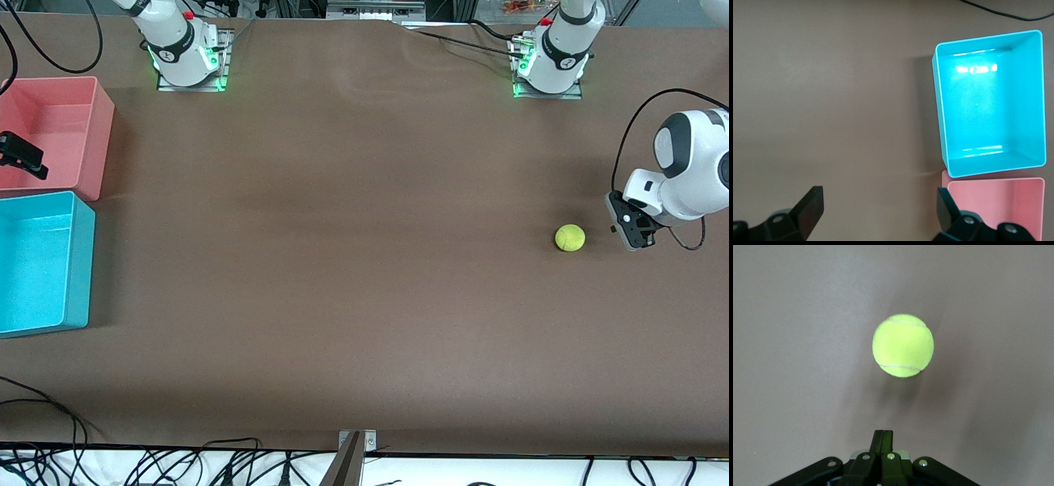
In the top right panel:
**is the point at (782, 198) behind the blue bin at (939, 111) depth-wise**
Yes.

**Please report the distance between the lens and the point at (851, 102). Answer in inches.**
21.6

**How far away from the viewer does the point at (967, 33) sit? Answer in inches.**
20.7

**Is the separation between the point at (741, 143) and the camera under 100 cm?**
Yes.

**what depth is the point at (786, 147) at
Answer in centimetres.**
56.2

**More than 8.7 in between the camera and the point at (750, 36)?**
Yes.

